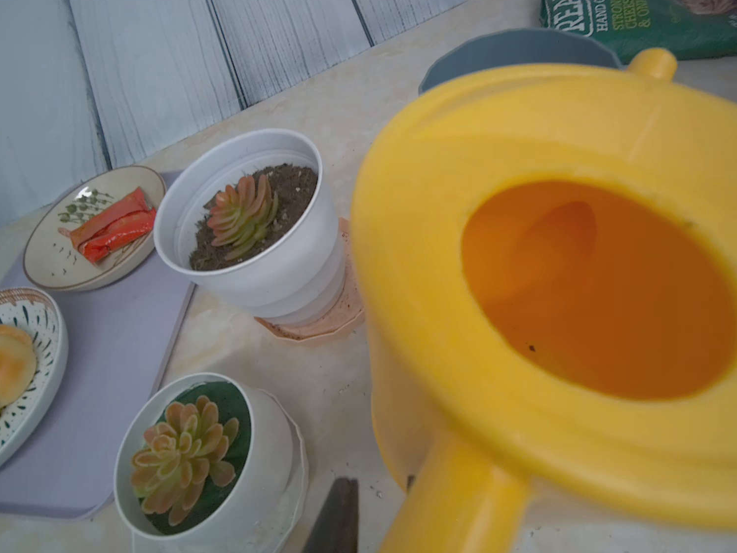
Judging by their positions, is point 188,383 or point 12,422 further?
point 12,422

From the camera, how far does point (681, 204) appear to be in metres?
0.062

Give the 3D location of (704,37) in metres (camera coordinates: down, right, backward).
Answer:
(-0.256, 0.384, -0.393)

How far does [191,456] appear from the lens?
7.36 inches

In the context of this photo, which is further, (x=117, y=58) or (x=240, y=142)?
(x=117, y=58)

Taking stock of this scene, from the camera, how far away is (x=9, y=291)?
1.153 ft

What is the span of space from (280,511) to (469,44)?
0.362 meters

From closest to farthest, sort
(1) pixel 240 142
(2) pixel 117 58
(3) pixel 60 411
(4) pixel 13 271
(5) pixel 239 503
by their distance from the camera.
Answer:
1. (5) pixel 239 503
2. (1) pixel 240 142
3. (3) pixel 60 411
4. (4) pixel 13 271
5. (2) pixel 117 58

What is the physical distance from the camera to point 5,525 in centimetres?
26.2

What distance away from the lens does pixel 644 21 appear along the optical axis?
1.356 feet

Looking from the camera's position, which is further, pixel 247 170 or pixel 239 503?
pixel 247 170

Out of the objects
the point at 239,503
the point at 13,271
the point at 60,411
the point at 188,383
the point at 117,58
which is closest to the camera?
the point at 239,503

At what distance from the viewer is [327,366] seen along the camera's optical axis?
0.284 meters

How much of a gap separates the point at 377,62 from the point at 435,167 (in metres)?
0.548

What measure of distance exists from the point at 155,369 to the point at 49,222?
0.879 ft

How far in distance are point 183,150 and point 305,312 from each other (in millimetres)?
381

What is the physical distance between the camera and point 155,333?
0.333m

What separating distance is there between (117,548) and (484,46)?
0.464 metres

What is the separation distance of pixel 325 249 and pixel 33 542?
12.55 inches

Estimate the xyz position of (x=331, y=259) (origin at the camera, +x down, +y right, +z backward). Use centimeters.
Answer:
(-1.1, -2.8, -26.1)

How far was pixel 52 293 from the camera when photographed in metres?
0.385

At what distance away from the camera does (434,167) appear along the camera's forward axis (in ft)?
0.222

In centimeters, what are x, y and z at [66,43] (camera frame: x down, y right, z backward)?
(-27.1, -37.7, -43.7)
